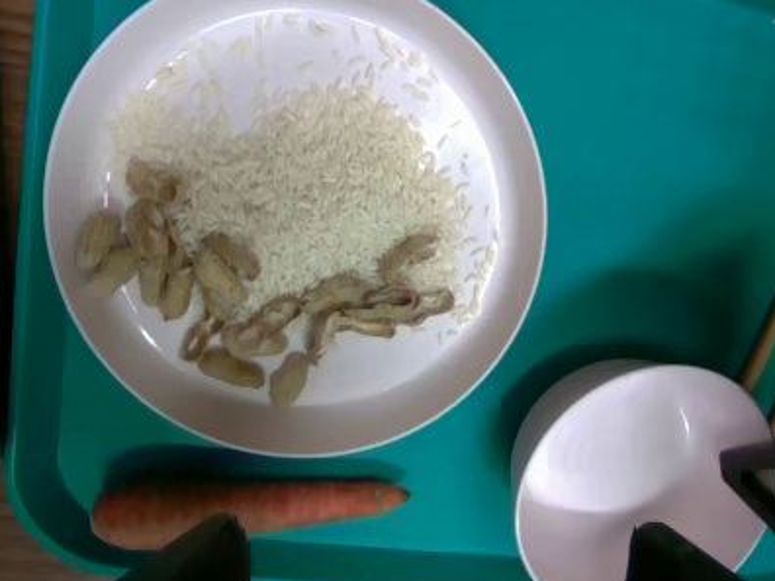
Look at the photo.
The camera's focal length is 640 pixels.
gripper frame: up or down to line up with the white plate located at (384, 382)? down
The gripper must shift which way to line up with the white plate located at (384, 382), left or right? left
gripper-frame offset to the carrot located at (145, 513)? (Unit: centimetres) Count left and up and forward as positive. 11.8, -10.8, 12.3
